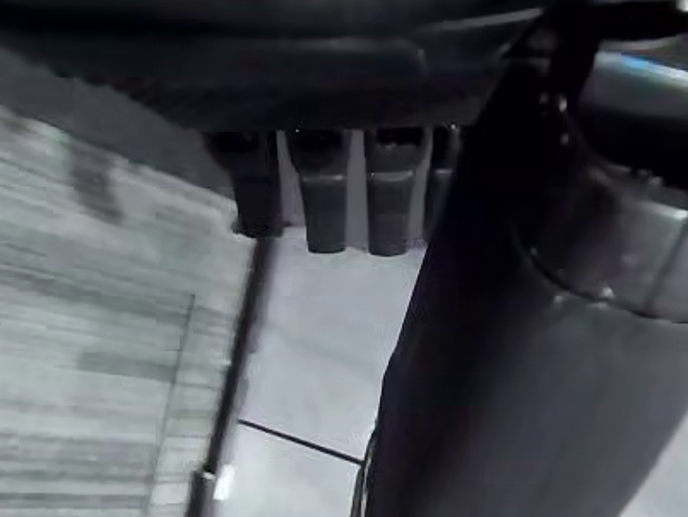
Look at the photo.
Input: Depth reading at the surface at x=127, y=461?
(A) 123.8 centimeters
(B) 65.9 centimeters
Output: B
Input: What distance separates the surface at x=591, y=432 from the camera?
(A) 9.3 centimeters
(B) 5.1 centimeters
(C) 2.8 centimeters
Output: B
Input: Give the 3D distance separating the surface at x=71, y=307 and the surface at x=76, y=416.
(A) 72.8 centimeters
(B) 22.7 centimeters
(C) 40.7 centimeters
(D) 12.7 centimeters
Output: D
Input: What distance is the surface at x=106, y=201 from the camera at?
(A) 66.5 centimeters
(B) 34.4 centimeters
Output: A
